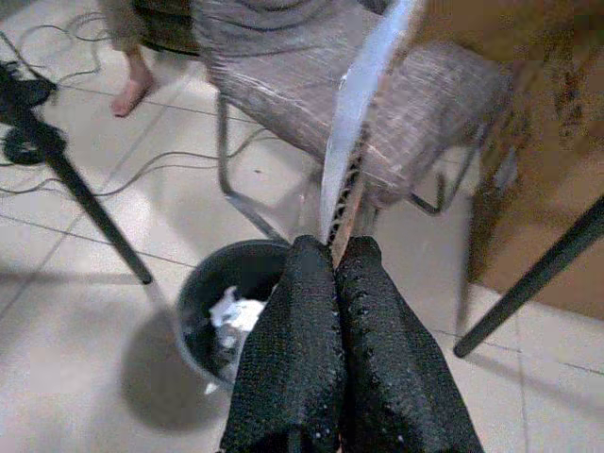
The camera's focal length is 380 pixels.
Determine whether the spot at (136,197) or the spot at (313,129) is closer to the camera.
spot at (313,129)

Range to the spot at (436,127)? (in cm) Number only.
57.8

What depth does the camera see the spot at (302,328) at? (in cm) Number only.
6.1

